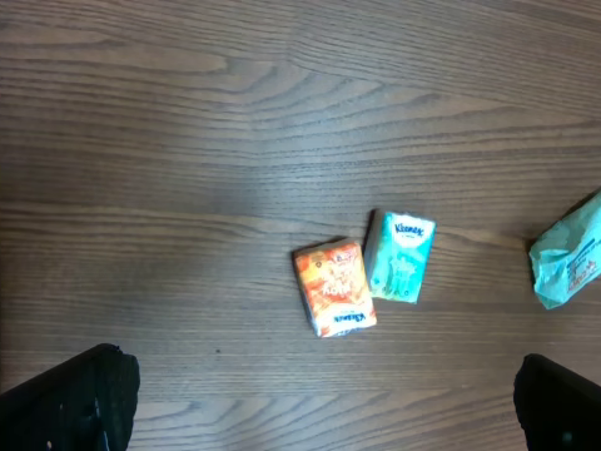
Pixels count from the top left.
Operator: Is the teal tissue pack at <401, 232> closer to the image's right edge than to its left edge? Answer in JSON.
Robot: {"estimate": "yes"}
Operator: If the camera rolled a half turn around its lens axis, which side of the image would the teal wipes pack at <587, 242> be on, left or right? Answer in JSON.
Robot: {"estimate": "left"}
Operator: From the camera's view, which way should the teal wipes pack at <587, 242> not be slid if it is meant to get closer to the teal tissue pack at <401, 232> sideways: right or left? Answer in JSON.
Robot: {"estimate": "right"}
